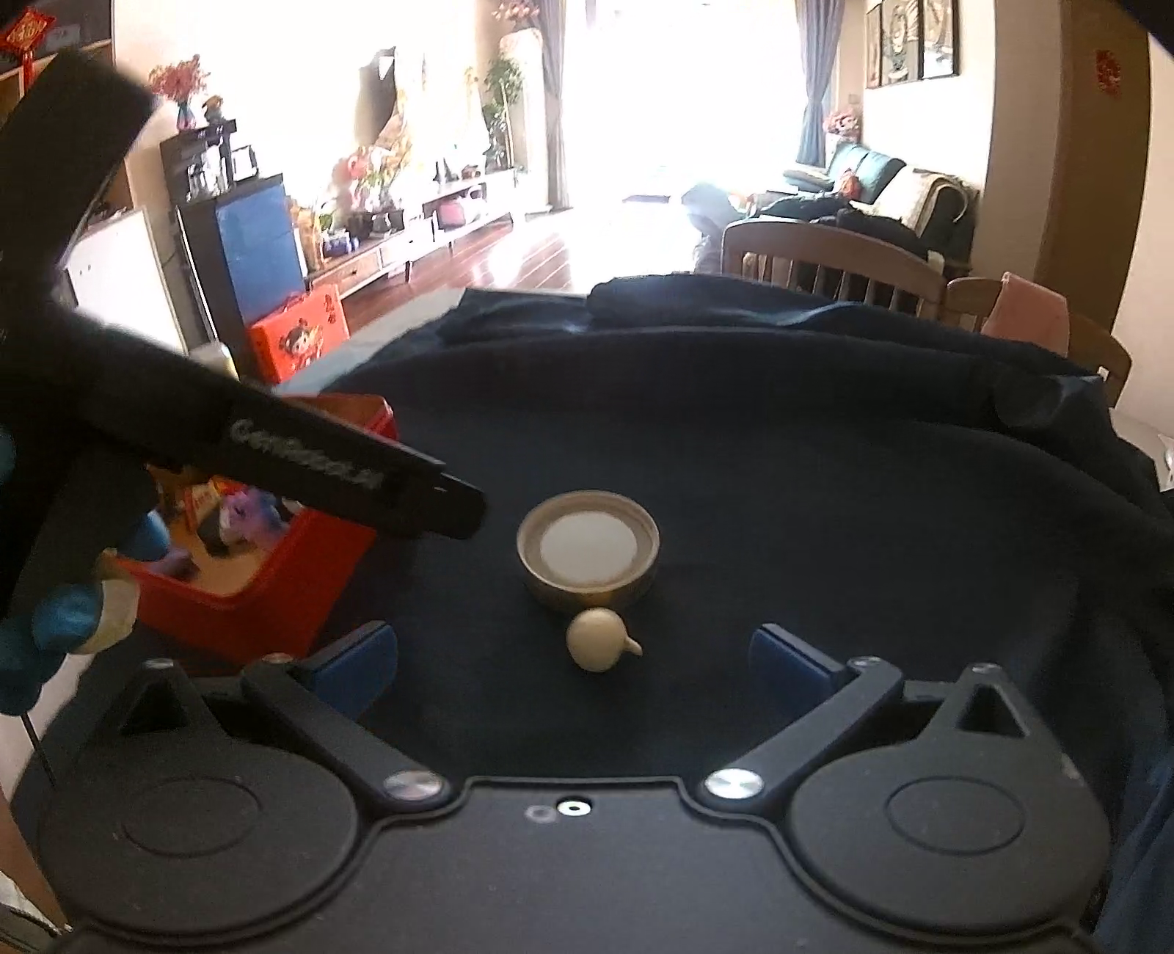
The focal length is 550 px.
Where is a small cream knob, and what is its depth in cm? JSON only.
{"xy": [599, 641], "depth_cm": 24.4}
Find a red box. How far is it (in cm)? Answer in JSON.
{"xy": [293, 579], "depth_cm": 24.9}
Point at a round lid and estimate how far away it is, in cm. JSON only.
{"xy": [588, 551], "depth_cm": 29.0}
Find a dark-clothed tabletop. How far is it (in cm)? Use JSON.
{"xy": [843, 514], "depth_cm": 32.6}
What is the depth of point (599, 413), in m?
0.416
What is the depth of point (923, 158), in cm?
193.0
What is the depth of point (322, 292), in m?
2.201
